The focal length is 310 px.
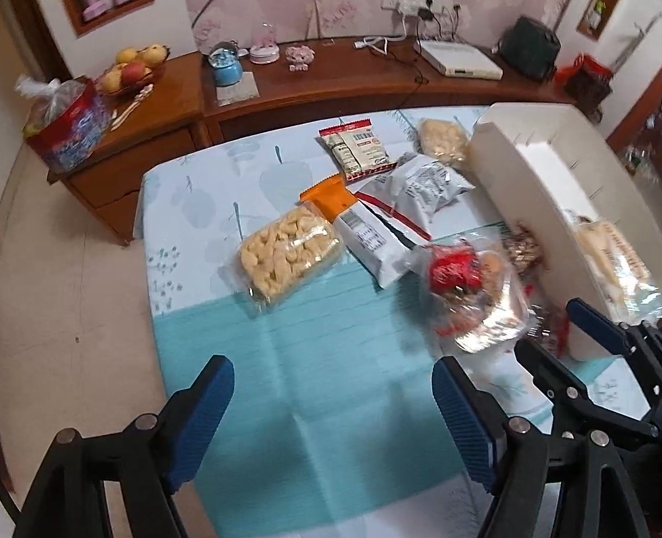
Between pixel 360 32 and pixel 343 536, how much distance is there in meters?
1.462

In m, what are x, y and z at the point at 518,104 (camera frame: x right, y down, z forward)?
(0.236, -0.211, 0.298)

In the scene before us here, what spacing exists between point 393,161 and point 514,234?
16.7 centimetres

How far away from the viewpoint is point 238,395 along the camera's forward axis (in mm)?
245

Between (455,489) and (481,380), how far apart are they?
0.111 m

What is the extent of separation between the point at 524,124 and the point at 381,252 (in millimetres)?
300

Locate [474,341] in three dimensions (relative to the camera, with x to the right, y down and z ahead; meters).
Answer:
(0.123, 0.061, 0.240)

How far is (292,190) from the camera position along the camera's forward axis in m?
0.327

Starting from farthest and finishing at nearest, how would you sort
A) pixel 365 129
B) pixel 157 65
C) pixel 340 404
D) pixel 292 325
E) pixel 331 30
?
pixel 331 30
pixel 157 65
pixel 365 129
pixel 292 325
pixel 340 404

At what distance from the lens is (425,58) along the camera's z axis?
0.971 metres

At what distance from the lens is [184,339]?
260mm

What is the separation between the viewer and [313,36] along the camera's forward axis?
3.202ft

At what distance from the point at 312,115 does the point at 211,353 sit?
87.9cm

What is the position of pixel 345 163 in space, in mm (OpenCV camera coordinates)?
(16, -117, 328)

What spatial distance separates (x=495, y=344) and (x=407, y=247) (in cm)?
12.3

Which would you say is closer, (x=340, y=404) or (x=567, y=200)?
(x=340, y=404)

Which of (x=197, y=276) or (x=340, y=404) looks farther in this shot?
(x=197, y=276)

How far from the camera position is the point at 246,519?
0.200 metres

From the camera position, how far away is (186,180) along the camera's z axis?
32.7 centimetres

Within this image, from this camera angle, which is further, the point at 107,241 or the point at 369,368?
the point at 107,241

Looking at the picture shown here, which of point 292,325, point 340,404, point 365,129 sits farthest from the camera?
point 365,129

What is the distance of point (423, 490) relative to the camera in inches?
8.59

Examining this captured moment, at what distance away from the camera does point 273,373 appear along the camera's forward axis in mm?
255
